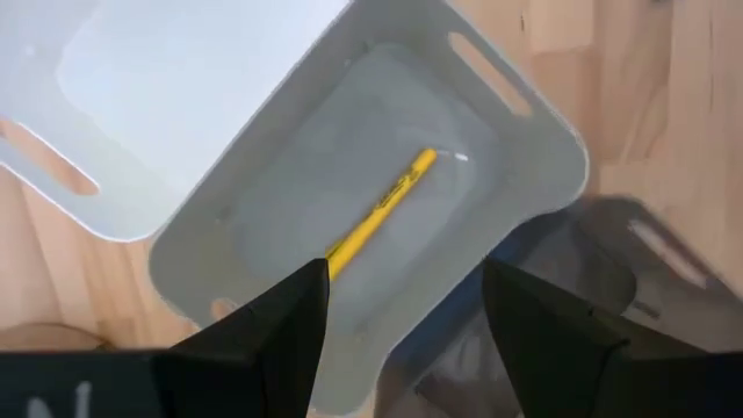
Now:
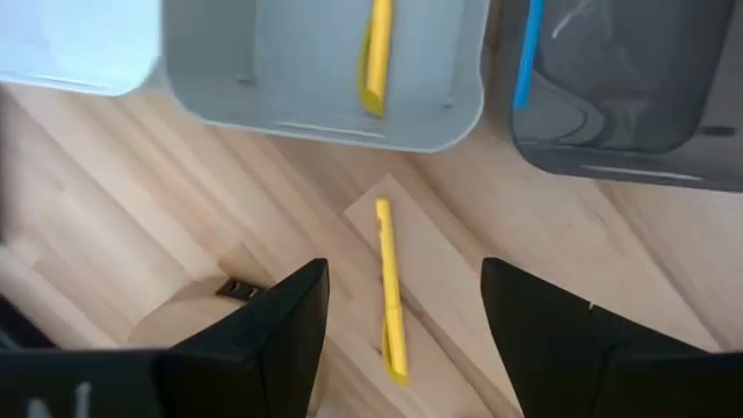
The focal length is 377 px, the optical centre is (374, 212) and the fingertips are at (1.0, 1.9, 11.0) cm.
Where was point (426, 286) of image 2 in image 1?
out of view
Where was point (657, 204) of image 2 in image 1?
out of view
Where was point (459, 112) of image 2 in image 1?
[369, 352]
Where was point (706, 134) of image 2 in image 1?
out of view
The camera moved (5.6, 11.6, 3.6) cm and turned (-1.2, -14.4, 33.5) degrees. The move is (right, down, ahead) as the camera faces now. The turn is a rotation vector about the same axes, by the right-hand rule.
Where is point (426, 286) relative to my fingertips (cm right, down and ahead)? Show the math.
Match in image 1: out of view, so can't triangulate
Depth ≈ 26.0 cm
Right of the camera = (x - centre x) × depth / focal length = (426 - 374) × 26.0 / 377 = 3.6 cm
Down from the camera = (y - centre y) × depth / focal length = (286 - 212) × 26.0 / 377 = 5.1 cm
From the fingertips = (right, down, depth) - fingertips = (3.6, 5.1, 26.0) - (1.0, 1.9, 11.0) = (2.6, 3.2, 15.0) cm
If I closed now, would that point be between the fingertips? no
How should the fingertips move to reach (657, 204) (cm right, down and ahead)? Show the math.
Match in image 1: out of view, so can't triangulate
Depth ≈ 23.2 cm
Right of the camera ≈ 17.6 cm
Down from the camera ≈ -0.5 cm
From the fingertips = (right, down, depth) - fingertips = (17.6, -0.5, 23.2) - (1.0, 1.9, 11.0) = (16.6, -2.4, 12.2) cm
If I closed now, would that point be between the fingertips? no
